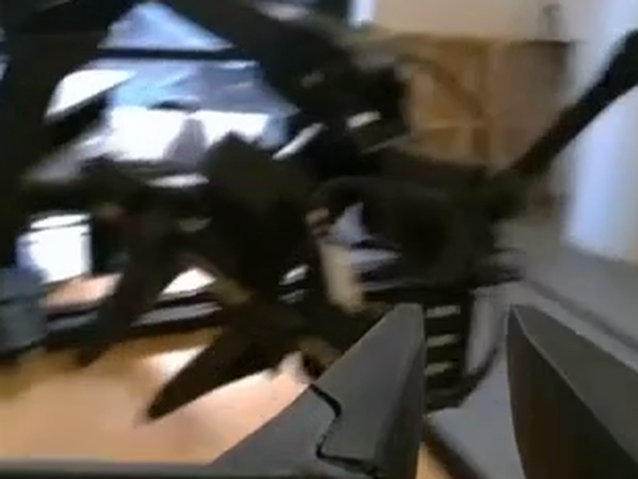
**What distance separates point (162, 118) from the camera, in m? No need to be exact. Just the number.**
1.5

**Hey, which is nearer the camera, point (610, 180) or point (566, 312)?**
point (566, 312)

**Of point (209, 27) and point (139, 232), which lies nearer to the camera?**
point (139, 232)

